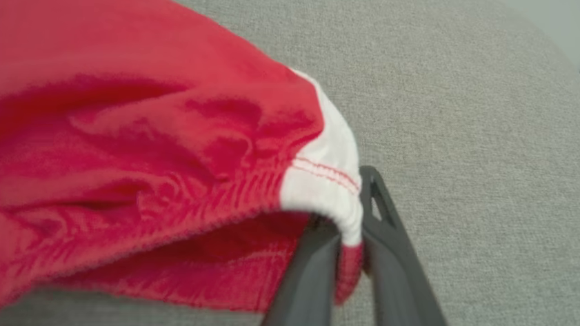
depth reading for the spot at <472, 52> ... 0.25 m
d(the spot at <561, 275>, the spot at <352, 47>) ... 0.17 m
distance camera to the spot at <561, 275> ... 0.15 m
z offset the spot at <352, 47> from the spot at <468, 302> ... 0.08 m
